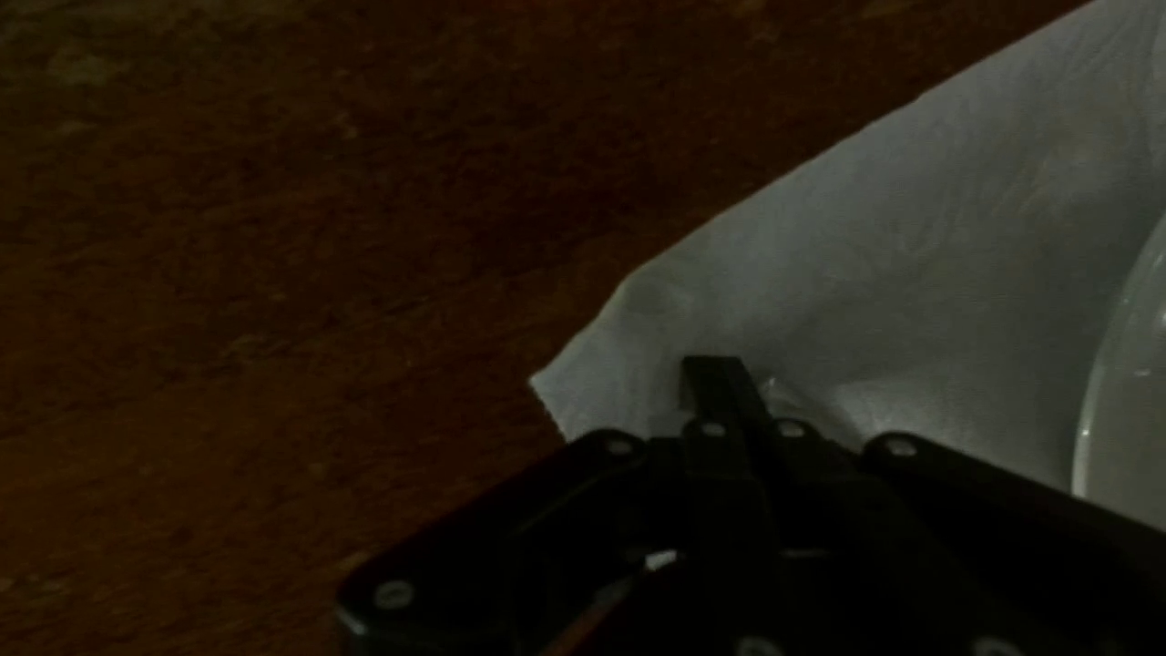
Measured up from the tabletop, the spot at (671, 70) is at 0 mm.
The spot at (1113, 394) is 15 mm above the tabletop.
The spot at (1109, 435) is 15 mm above the tabletop.
